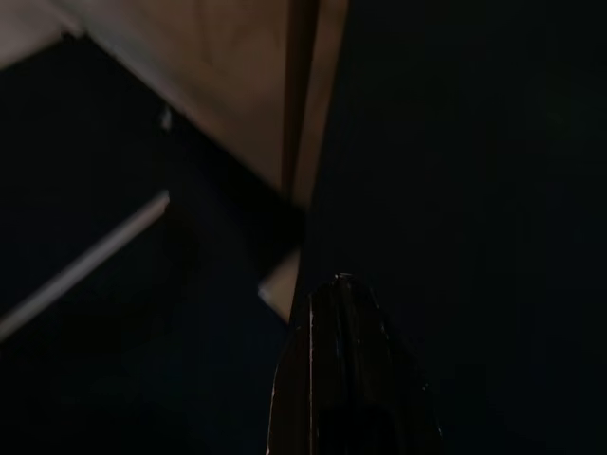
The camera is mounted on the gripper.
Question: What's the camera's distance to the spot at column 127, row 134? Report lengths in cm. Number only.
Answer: 100

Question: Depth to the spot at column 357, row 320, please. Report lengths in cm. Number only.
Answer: 8

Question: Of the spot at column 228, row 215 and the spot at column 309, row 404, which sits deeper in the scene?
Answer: spot at column 228, row 215

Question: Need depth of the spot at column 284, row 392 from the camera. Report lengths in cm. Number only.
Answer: 8

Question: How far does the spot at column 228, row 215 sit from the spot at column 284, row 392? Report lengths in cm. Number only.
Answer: 85

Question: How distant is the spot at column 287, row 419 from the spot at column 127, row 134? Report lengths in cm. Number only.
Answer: 107

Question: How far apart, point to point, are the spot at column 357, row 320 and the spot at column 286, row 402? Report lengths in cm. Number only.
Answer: 2

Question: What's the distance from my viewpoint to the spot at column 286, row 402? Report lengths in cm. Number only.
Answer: 7

